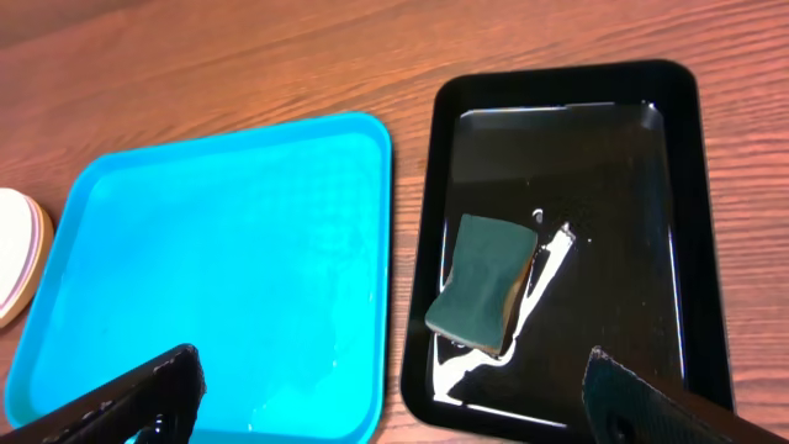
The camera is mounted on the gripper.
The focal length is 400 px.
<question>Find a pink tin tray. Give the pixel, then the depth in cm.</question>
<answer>This photo doesn't show any pink tin tray.</answer>
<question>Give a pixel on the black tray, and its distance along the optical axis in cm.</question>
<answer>(x=666, y=147), 30.3cm</answer>
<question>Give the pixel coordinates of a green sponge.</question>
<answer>(x=483, y=278)</answer>
